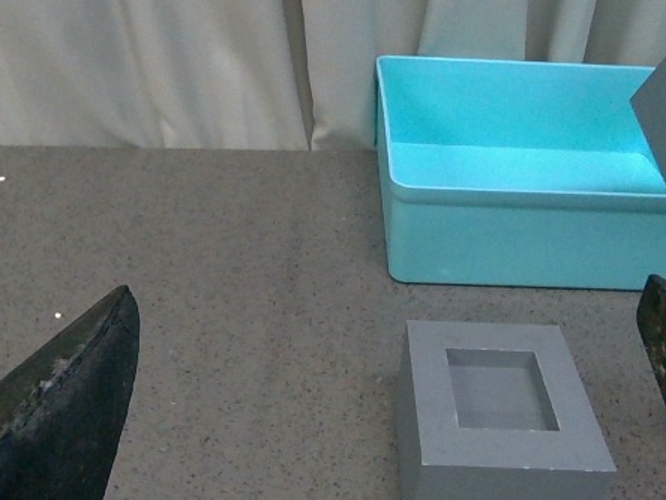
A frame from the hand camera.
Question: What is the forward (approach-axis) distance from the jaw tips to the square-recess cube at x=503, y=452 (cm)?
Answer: about 10.3 cm

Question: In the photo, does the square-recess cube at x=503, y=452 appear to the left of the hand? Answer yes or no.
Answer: no

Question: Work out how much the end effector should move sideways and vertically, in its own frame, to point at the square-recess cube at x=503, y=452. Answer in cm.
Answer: right 7.4 cm; down 18.1 cm

